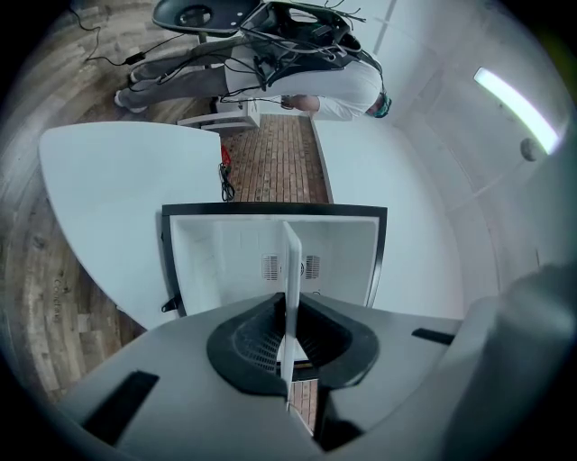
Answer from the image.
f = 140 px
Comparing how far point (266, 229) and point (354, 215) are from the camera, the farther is point (266, 229).
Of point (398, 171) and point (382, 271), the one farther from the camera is point (398, 171).
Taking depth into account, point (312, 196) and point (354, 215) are 94 centimeters apart.
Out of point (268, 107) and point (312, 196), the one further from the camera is point (268, 107).
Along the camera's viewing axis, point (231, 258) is 42 centimeters out.
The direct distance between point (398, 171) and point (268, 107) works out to 191 centimeters.
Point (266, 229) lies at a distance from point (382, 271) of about 89 centimeters.
